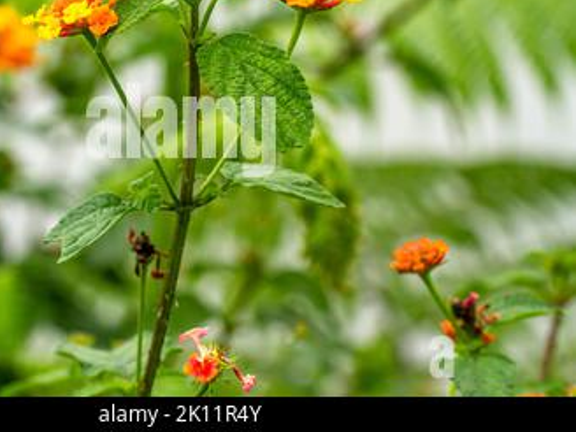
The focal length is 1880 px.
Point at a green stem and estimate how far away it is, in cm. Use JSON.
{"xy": [181, 213], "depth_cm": 62.9}
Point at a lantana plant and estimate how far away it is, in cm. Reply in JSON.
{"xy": [202, 76], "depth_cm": 59.8}
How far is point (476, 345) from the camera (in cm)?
67.6
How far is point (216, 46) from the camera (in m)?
0.606
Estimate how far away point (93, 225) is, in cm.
60.5
